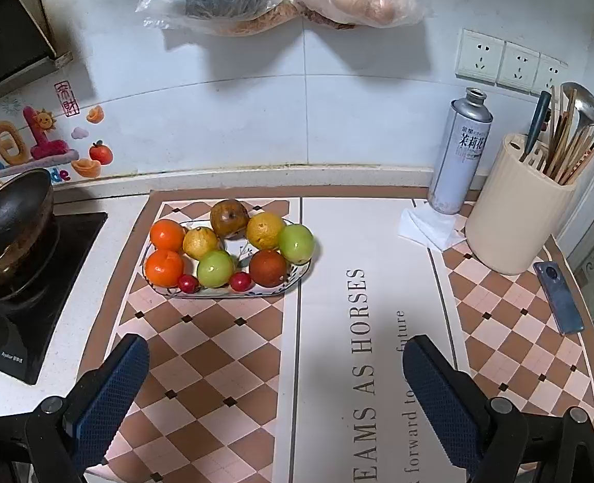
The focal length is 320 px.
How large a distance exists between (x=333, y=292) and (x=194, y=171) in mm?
369

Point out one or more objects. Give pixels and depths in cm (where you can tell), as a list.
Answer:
- cream utensil holder (517,216): 39.7 cm
- phone (557,296)
- dark red fruit (268,268): 43.3 cm
- brown pear (229,219): 47.5 cm
- spray can (460,149): 47.0 cm
- oval patterned plate (303,269): 46.5 cm

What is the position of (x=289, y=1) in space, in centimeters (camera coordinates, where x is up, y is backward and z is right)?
(32.5, -34.1, -0.4)

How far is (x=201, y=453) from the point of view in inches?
12.21

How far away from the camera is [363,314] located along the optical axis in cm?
44.1

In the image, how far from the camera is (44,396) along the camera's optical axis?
33.3cm

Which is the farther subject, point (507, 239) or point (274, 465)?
point (507, 239)

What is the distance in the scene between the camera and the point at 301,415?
0.35 metres

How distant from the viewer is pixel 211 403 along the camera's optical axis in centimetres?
35.6

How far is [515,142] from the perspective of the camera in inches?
15.96

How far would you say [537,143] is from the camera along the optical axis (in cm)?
38.4

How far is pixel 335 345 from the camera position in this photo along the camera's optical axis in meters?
0.41

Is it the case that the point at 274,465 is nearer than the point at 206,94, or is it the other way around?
the point at 274,465

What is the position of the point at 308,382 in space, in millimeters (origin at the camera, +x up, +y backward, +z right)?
(-178, -376, 17)

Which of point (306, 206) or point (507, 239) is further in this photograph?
point (306, 206)

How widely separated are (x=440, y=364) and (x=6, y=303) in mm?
711

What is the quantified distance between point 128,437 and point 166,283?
0.23 m

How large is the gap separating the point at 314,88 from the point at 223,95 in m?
0.15
